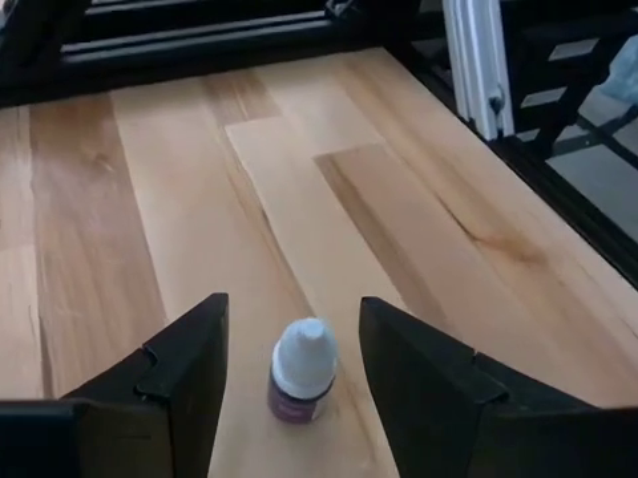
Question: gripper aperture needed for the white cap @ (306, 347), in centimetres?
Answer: Around 1.7cm

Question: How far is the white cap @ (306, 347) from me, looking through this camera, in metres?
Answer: Around 0.111m

